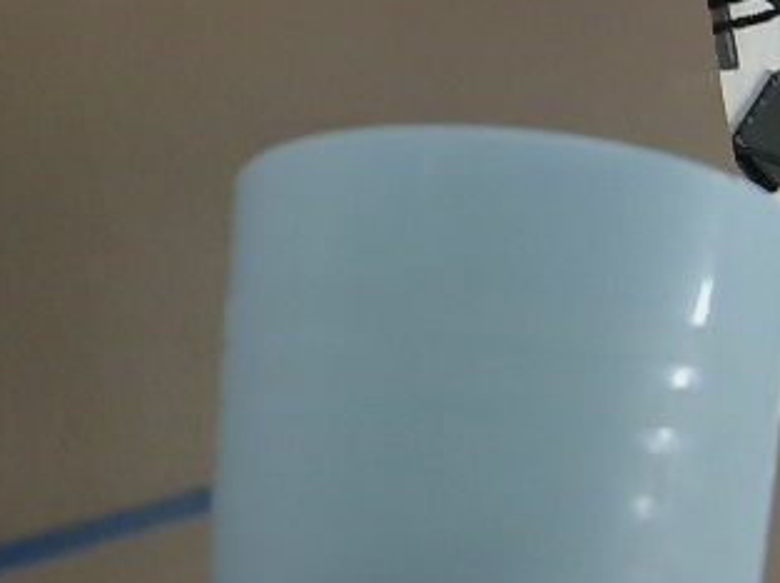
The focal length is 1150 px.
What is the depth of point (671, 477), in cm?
11.9
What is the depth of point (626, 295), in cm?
11.6
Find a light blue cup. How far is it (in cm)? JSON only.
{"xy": [507, 342], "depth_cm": 11.5}
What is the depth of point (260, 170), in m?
0.135
